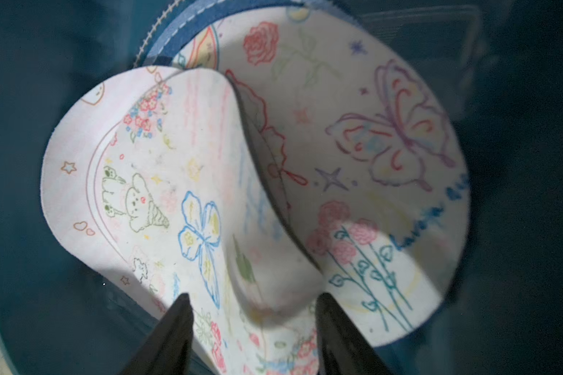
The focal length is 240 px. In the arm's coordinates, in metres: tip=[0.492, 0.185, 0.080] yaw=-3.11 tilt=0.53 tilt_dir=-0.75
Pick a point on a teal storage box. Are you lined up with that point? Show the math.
Teal storage box: pixel (24, 144)
Going straight down, the gripper lands at: (286, 262)
Error right in the image ≈ -0.157 m
Error up in the image ≈ 0.061 m
Image right, in the arm's axes = (cos(yaw), sin(yaw)) = (cos(-3.11), sin(-3.11)) = (-1.000, -0.032)
Image up, in the arm's axes = (-sin(yaw), cos(yaw)) = (0.032, -1.000)
Move = error right · image right + error up · image up = -0.157 · (-1.000, -0.032) + 0.061 · (0.032, -1.000) = (0.159, -0.056) m
Goal = tip + move = (0.492, 0.185) + (0.159, -0.056) = (0.651, 0.129) m
Length of the move = √(0.159² + (-0.056)²) = 0.169 m
Lined up (within 0.02 m)? 0.169 ≥ 0.02, so no
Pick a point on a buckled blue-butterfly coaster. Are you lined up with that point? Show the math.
Buckled blue-butterfly coaster: pixel (174, 168)
Going straight down, the gripper lands at: (286, 262)
Error right in the image ≈ -0.071 m
Error up in the image ≈ 0.047 m
Image right, in the arm's axes = (cos(yaw), sin(yaw)) = (cos(-3.11), sin(-3.11)) = (-1.000, -0.032)
Image up, in the arm's axes = (-sin(yaw), cos(yaw)) = (0.032, -1.000)
Move = error right · image right + error up · image up = -0.071 · (-1.000, -0.032) + 0.047 · (0.032, -1.000) = (0.073, -0.045) m
Goal = tip + move = (0.492, 0.185) + (0.073, -0.045) = (0.565, 0.140) m
Length of the move = √(0.073² + (-0.045)²) = 0.086 m
Lined up (within 0.02 m)? 0.086 ≥ 0.02, so no
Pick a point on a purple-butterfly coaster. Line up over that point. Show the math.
Purple-butterfly coaster: pixel (381, 136)
Going straight down, the gripper lands at: (286, 262)
Error right in the image ≈ 0.044 m
Error up in the image ≈ 0.065 m
Image right, in the arm's axes = (cos(yaw), sin(yaw)) = (cos(-3.11), sin(-3.11)) = (-1.000, -0.032)
Image up, in the arm's axes = (-sin(yaw), cos(yaw)) = (0.032, -1.000)
Move = error right · image right + error up · image up = 0.044 · (-1.000, -0.032) + 0.065 · (0.032, -1.000) = (-0.042, -0.066) m
Goal = tip + move = (0.492, 0.185) + (-0.042, -0.066) = (0.450, 0.119) m
Length of the move = √((-0.042)² + (-0.066)²) = 0.078 m
Already lined up (within 0.02 m)? 0.078 ≥ 0.02, so no
